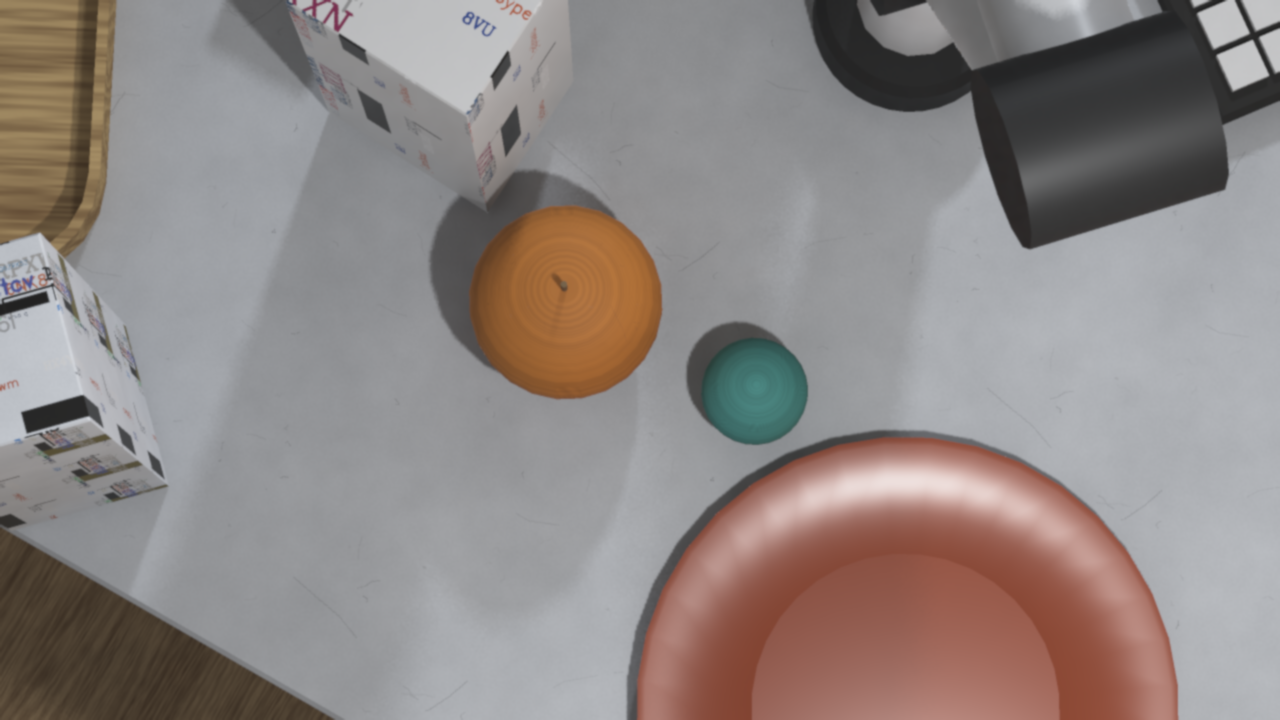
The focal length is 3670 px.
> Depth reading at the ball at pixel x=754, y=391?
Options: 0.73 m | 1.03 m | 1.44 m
1.44 m
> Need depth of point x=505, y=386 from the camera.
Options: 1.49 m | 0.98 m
1.49 m
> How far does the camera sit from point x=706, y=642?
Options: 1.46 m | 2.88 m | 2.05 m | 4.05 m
1.46 m
